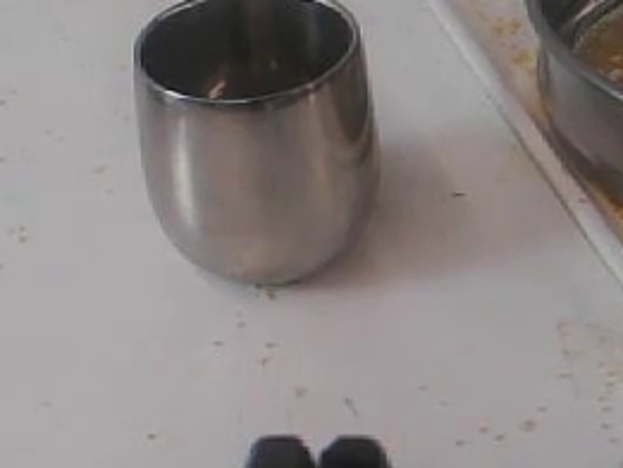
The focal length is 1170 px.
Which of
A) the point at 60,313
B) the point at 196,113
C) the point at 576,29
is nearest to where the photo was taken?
the point at 196,113

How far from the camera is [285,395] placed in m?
0.334

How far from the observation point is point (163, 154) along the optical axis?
1.106ft

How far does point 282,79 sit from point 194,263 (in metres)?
0.067

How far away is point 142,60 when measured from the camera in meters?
0.337

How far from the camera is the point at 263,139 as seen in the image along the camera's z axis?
32.3 cm

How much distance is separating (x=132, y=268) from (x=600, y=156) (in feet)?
0.507

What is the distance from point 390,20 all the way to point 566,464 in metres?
0.250

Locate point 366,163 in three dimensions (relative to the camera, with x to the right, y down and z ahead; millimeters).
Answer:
(17, -21, 353)

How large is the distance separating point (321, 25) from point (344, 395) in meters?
0.112

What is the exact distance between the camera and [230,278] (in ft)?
1.186

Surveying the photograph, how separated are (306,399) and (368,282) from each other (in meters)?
0.053

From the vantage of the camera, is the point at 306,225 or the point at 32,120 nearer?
the point at 306,225

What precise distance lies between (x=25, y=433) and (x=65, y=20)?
0.253 meters

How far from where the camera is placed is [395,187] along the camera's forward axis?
411mm

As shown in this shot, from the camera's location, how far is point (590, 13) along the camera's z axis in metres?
0.468

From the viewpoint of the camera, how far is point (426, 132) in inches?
17.16

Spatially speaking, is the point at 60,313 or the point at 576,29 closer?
the point at 60,313

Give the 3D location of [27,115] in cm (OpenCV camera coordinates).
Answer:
(-11.3, -4.7, 46.6)

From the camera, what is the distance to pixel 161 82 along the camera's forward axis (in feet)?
1.150

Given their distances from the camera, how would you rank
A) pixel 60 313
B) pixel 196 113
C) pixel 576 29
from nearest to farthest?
pixel 196 113 < pixel 60 313 < pixel 576 29

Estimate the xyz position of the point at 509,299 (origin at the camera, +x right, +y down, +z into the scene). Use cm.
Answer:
(6.0, 2.0, 35.9)
